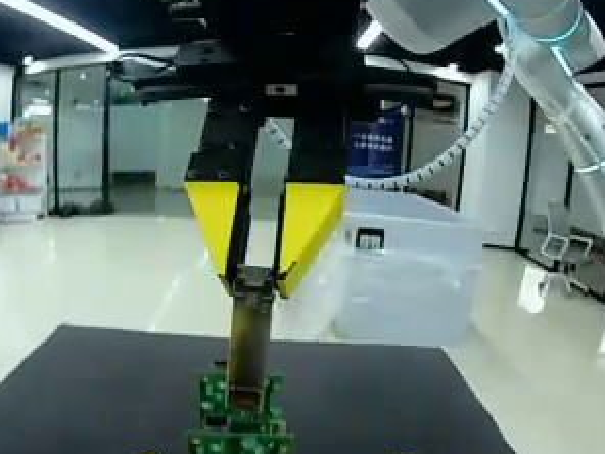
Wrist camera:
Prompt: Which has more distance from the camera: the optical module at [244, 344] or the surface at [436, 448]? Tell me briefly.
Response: The surface at [436, 448] is the more distant one.

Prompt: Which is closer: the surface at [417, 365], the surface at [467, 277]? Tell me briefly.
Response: The surface at [417, 365] sits closer.

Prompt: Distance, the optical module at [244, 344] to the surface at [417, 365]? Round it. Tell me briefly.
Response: Estimated: 0.6 m.

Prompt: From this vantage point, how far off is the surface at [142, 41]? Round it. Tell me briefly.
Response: 5.0 m.

